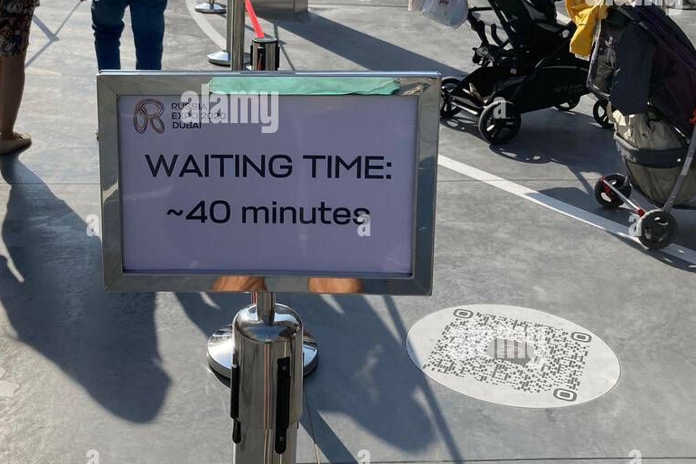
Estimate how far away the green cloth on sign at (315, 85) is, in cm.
205.5
